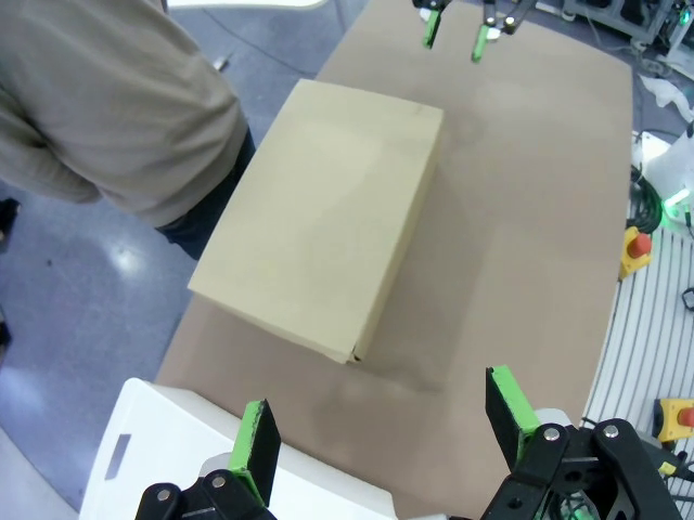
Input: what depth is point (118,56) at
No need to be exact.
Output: Close to 45cm.
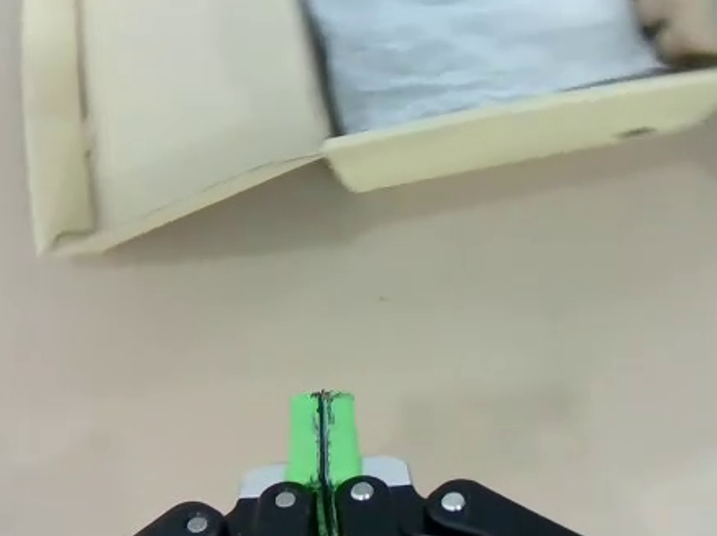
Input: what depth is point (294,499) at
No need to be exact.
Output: Close to 10cm.
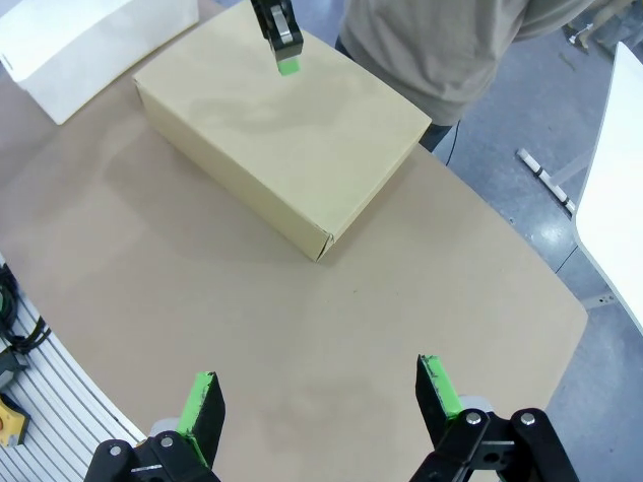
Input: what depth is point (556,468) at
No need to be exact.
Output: Close to 7cm.
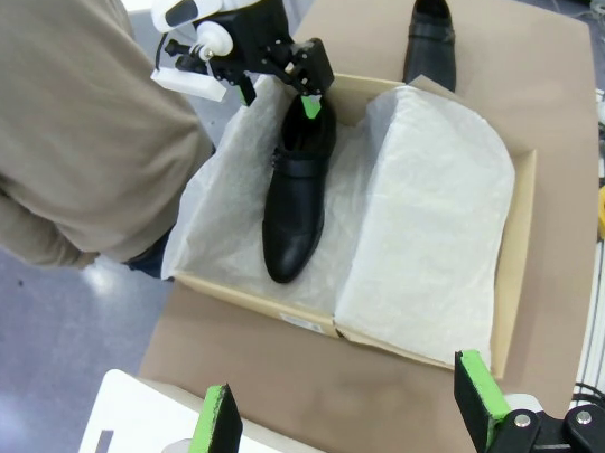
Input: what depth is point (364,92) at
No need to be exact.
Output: Close to 55cm.
